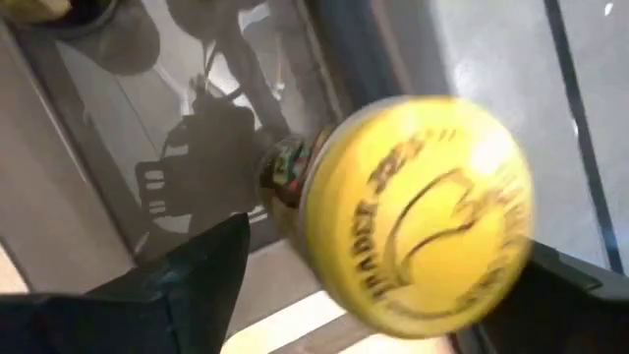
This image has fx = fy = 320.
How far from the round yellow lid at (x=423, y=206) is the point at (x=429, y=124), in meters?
Looks like 0.016 metres.
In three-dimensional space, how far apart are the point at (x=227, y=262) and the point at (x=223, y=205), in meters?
It's about 0.080 metres.
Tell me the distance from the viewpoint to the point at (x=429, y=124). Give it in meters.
Depth: 0.061 metres.
